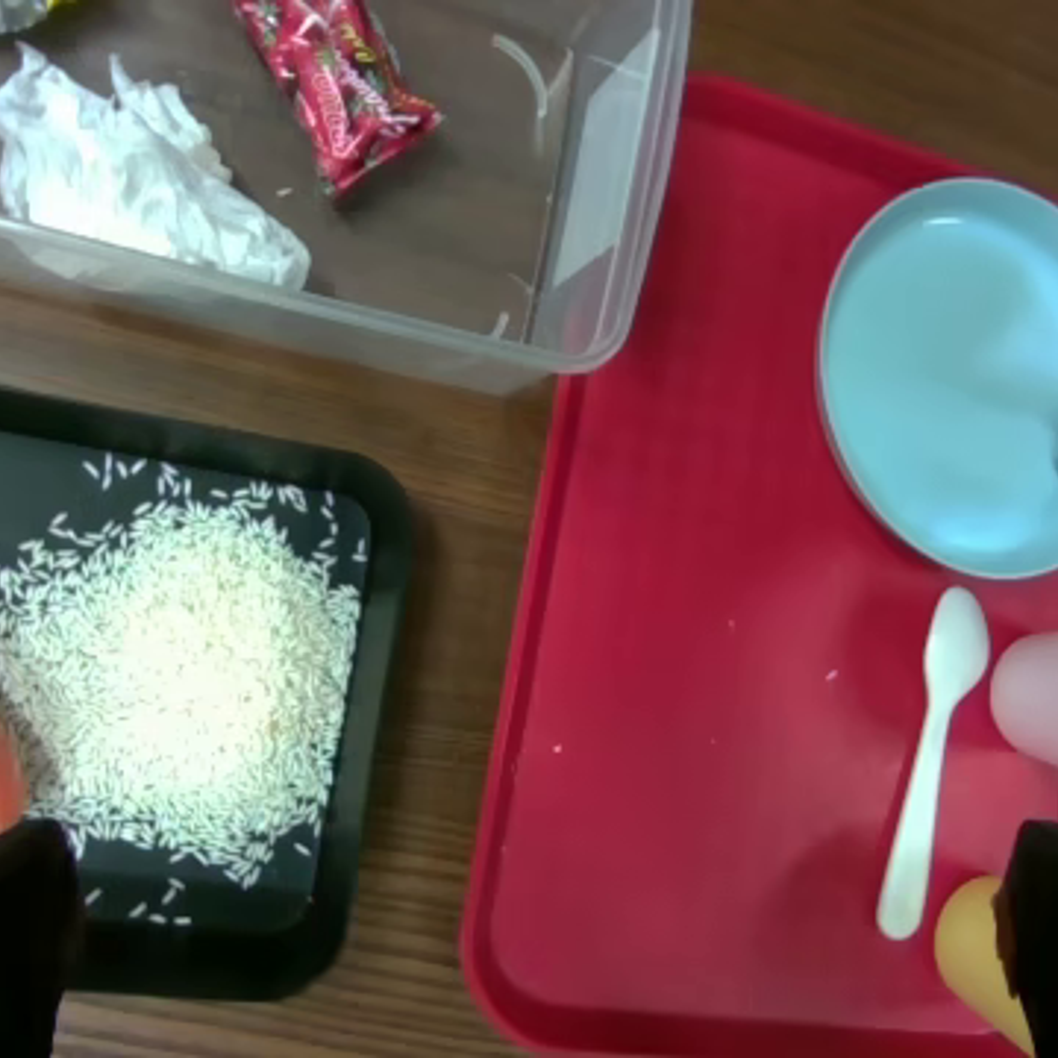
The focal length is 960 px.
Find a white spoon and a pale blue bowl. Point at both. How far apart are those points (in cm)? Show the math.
White spoon: at (962, 636), depth ≈ 43.6 cm
Pale blue bowl: at (980, 324), depth ≈ 45.5 cm
Offset across the image ≈ 14.8 cm
Depth offset = 45.5 − 43.6 = 1.9 cm
Distance = √(offset across the image² + depth offset²) = √(14.8² + 1.9²) = 14.9 cm
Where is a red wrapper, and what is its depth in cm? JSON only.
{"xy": [327, 54], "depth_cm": 35.0}
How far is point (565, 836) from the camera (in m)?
0.38
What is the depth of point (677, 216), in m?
0.42
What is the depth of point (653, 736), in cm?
39.6
